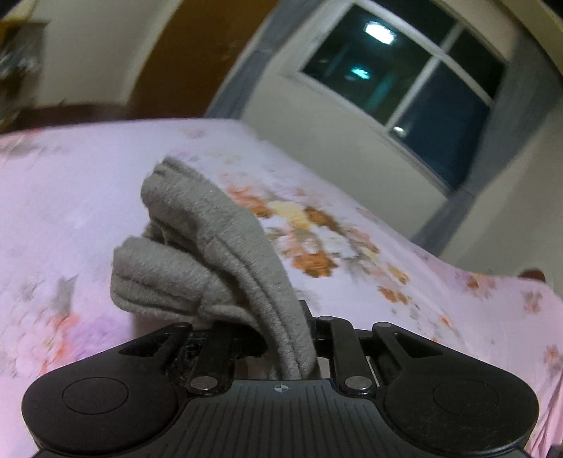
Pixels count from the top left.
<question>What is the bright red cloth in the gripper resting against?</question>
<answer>The cloth is grey, not red.</answer>
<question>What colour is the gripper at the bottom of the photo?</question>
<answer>The gripper is black.</answer>
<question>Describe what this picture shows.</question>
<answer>A black gripper is holding up a bunched piece of grey fabric above a light surface with a floral print, with a window and curtains in the background.</answer>
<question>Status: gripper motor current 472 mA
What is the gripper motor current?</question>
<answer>The gripper motor current is 472 mA.</answer>
<question>In three-dimensional space, how far apart are the point at pixel (211, 246) and the spot at pixel (413, 329)?</question>
<answer>Straight-line distance, the point at pixel (211, 246) to the spot at pixel (413, 329): 49.6 cm.</answer>
